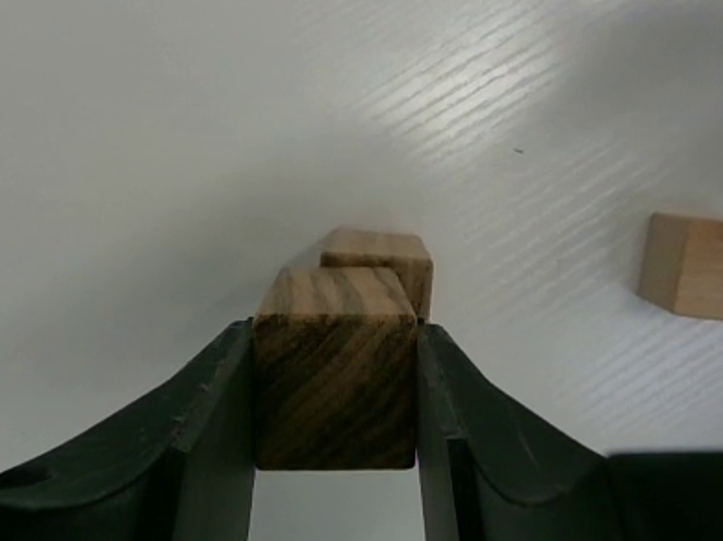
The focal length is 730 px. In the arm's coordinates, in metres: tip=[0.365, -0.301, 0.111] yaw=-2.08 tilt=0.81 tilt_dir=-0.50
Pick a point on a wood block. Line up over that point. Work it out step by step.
Wood block: pixel (336, 399)
Spot straight below the gripper: (337, 337)
Gap right in the picture ≈ 0.000 m
Gap up in the picture ≈ -0.009 m
Picture right, in the arm's axes = (cos(yaw), sin(yaw)) = (cos(-2.08), sin(-2.08)) = (-0.487, -0.873)
Picture up, in the arm's axes = (-sin(yaw), cos(yaw)) = (0.873, -0.487)
Move = gap right × picture right + gap up × picture up = 0.000 × (-0.487, -0.873) + (-0.009) × (0.873, -0.487) = (-0.008, 0.004) m
Target = tip + move = (0.365, -0.301) + (-0.008, 0.004) = (0.357, -0.297) m
Distance to move = √((-0.008)² + 0.004²) = 0.009 m
Lined up to begin with (within 0.02 m)? 0.009 < 0.02, so yes
